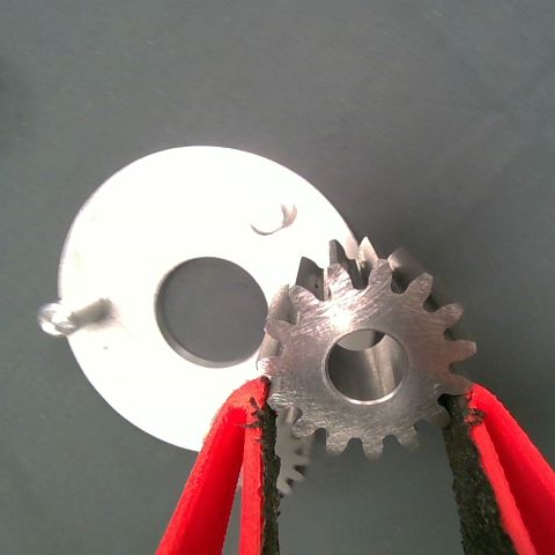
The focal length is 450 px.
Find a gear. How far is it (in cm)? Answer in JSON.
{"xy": [357, 353], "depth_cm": 9.7}
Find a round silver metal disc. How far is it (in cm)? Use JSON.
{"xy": [189, 202], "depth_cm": 17.9}
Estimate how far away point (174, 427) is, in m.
0.205
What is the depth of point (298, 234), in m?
0.179
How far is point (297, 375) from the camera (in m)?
0.084
